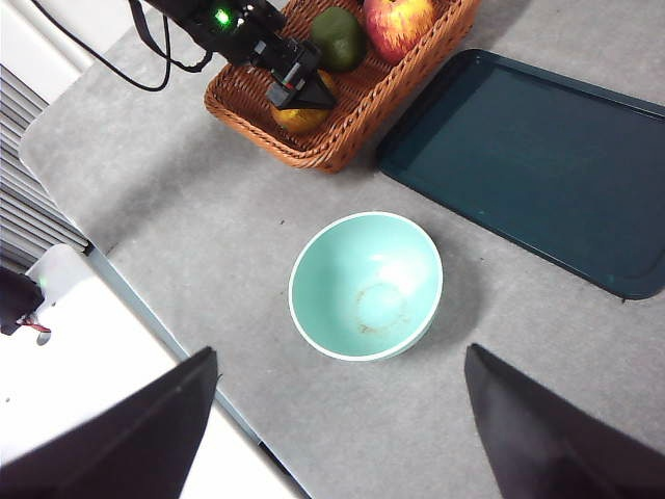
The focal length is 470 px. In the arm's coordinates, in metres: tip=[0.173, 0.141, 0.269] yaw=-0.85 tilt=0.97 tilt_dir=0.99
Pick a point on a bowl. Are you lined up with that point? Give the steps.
Bowl: at (367, 286)
Where the gripper would land if lowered straight down: (467, 469)
Gap right in the image ≈ -0.065 m
Gap up in the image ≈ 0.145 m
Image right, in the arm's axes = (cos(yaw), sin(yaw)) = (cos(-0.85), sin(-0.85)) = (0.660, -0.751)
Image up, in the arm's axes = (-sin(yaw), cos(yaw)) = (0.751, 0.660)
Move = gap right × image right + gap up × image up = -0.065 × (0.660, -0.751) + 0.145 × (0.751, 0.660) = (0.066, 0.145) m
Goal = tip + move = (0.173, 0.141) + (0.066, 0.145) = (0.239, 0.286) m
Distance to move = √(0.066² + 0.145²) = 0.159 m
Lined up (within 0.02 m)? 0.159 ≥ 0.02, so no
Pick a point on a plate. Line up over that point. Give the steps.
Plate: at (530, 156)
Where the gripper would land if lowered straight down: (467, 469)
Gap right in the image ≈ 0.087 m
Gap up in the image ≈ 0.243 m
Image right, in the arm's axes = (cos(yaw), sin(yaw)) = (cos(-0.85), sin(-0.85)) = (0.660, -0.751)
Image up, in the arm's axes = (-sin(yaw), cos(yaw)) = (0.751, 0.660)
Move = gap right × image right + gap up × image up = 0.087 × (0.660, -0.751) + 0.243 × (0.751, 0.660) = (0.240, 0.095) m
Goal = tip + move = (0.173, 0.141) + (0.240, 0.095) = (0.413, 0.236) m
Distance to move = √(0.240² + 0.095²) = 0.258 m
Lined up to begin with (within 0.02 m)? 0.258 ≥ 0.02, so no
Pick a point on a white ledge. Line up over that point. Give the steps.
White ledge: at (94, 364)
Where the gripper would land if lowered straight down: (467, 469)
Gap right in the image ≈ -0.347 m
Gap up in the image ≈ 0.103 m
Image right, in the arm's axes = (cos(yaw), sin(yaw)) = (cos(-0.85), sin(-0.85)) = (0.660, -0.751)
Image up, in the arm's axes = (-sin(yaw), cos(yaw)) = (0.751, 0.660)
Move = gap right × image right + gap up × image up = -0.347 × (0.660, -0.751) + 0.103 × (0.751, 0.660) = (-0.152, 0.329) m
Goal = tip + move = (0.173, 0.141) + (-0.152, 0.329) = (0.021, 0.470) m
Distance to move = √((-0.152)² + 0.329²) = 0.362 m
Lined up to begin with (within 0.02 m)? 0.362 ≥ 0.02, so no
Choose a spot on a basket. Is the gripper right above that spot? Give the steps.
Basket: at (343, 83)
Where the gripper would land if lowered straight down: (467, 469)
Gap right in the image ≈ -0.079 m
Gap up in the image ≈ 0.384 m
Image right, in the arm's axes = (cos(yaw), sin(yaw)) = (cos(-0.85), sin(-0.85)) = (0.660, -0.751)
Image up, in the arm's axes = (-sin(yaw), cos(yaw)) = (0.751, 0.660)
Move = gap right × image right + gap up × image up = -0.079 × (0.660, -0.751) + 0.384 × (0.751, 0.660) = (0.236, 0.313) m
Goal = tip + move = (0.173, 0.141) + (0.236, 0.313) = (0.409, 0.454) m
Distance to move = √(0.236² + 0.313²) = 0.392 m
Lined up (within 0.02 m)? 0.392 ≥ 0.02, so no
